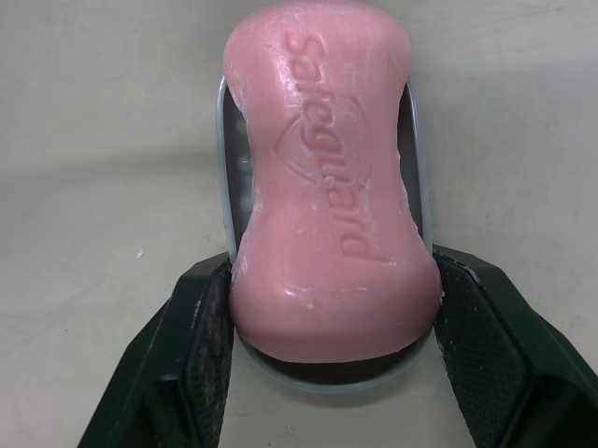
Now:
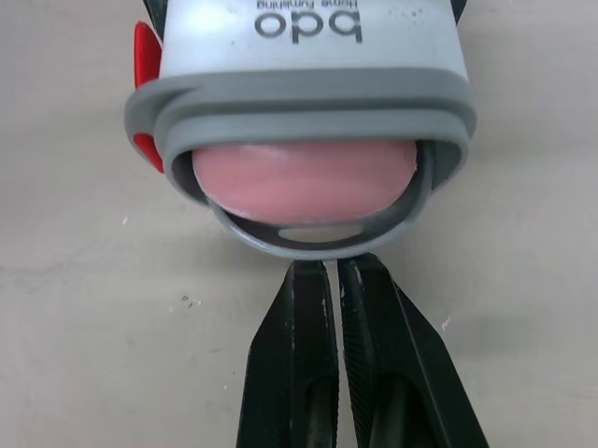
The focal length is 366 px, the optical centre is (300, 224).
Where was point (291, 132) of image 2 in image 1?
moved
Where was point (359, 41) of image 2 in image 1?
moved
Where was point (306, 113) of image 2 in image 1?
moved
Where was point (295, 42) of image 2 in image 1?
moved
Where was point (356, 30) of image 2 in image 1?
moved
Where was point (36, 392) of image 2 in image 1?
out of view
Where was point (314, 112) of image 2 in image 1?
moved
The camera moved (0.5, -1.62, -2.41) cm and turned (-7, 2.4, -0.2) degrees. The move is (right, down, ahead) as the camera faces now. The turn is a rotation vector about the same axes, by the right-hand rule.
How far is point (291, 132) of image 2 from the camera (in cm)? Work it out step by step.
Match in image 1: it moved, so can't triangulate
Depth by eye: about 6.0 cm
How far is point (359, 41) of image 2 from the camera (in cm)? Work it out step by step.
Match in image 1: it moved, so can't triangulate
Depth by eye: about 6.7 cm
